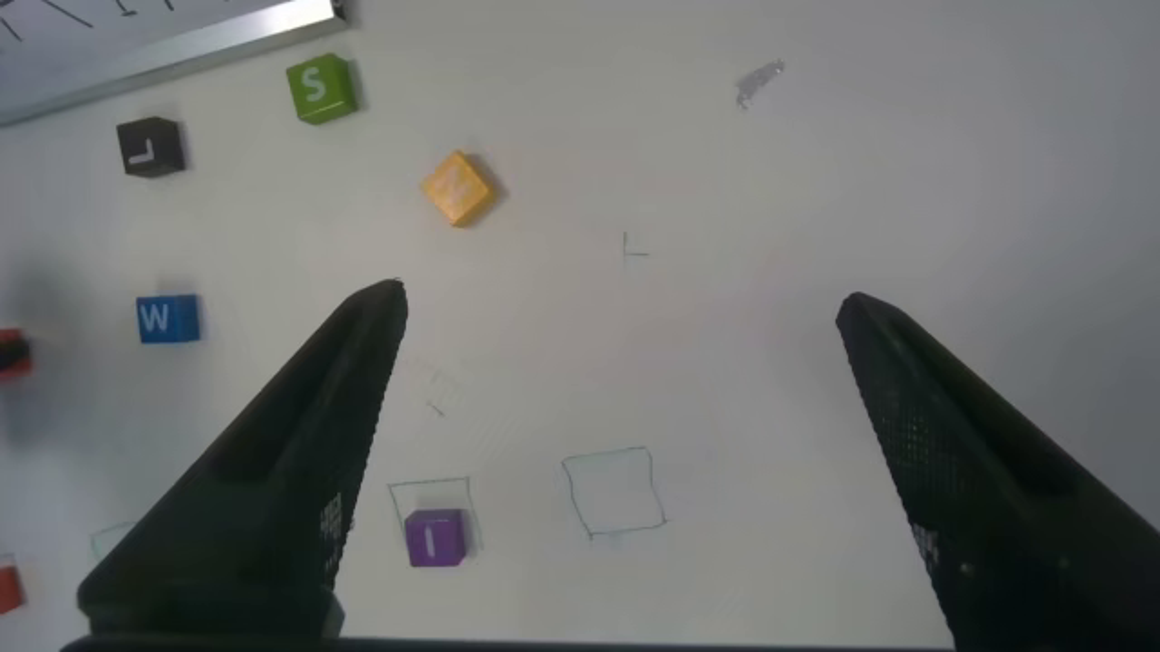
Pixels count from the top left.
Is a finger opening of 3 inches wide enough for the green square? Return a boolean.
True
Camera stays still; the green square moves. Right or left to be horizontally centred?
Right
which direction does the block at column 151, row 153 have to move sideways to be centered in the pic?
Right
